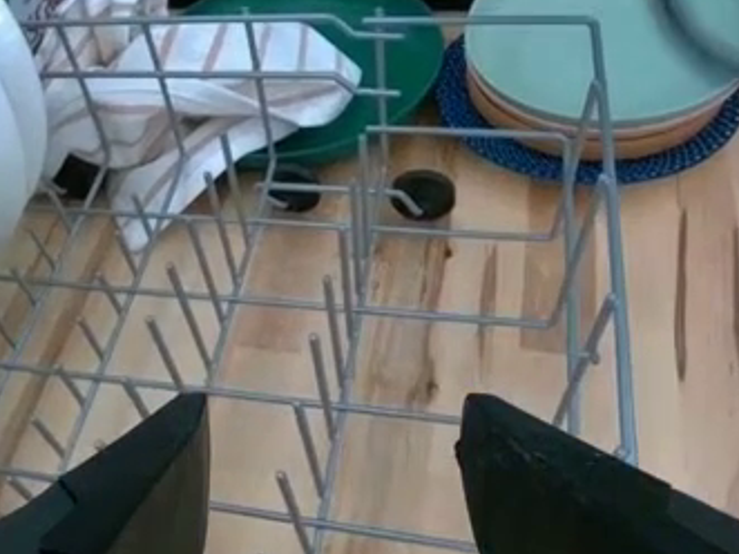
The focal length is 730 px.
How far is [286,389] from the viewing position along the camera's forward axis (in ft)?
1.45

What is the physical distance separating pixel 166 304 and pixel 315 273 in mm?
105

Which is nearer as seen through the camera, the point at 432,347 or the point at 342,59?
the point at 432,347

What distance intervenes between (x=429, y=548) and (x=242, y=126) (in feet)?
1.01

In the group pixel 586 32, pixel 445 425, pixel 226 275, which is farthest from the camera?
pixel 586 32

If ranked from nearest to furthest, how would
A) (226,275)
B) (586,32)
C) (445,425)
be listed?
(445,425), (226,275), (586,32)

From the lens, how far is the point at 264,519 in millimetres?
391

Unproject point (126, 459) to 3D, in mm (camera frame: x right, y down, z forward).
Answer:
(-28, 21, 78)

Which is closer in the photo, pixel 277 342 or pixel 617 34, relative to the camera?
pixel 277 342

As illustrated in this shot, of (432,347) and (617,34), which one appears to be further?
(617,34)

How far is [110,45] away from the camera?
20.89 inches

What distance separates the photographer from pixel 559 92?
0.55 m

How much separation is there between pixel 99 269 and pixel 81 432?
0.426 feet

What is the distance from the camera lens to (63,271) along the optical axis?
50.3 centimetres

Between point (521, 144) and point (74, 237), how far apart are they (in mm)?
329

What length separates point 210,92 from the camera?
1.619 ft

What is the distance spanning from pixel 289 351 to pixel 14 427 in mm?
181

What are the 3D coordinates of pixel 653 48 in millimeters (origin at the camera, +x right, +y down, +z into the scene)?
(200, -165, 566)

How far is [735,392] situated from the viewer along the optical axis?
1.434 ft

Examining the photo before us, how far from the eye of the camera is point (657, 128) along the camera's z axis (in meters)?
0.50

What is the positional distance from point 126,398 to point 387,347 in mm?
168

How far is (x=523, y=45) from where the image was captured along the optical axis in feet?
1.88

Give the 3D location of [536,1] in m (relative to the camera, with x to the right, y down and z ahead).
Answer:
(0.125, -0.212, 0.592)
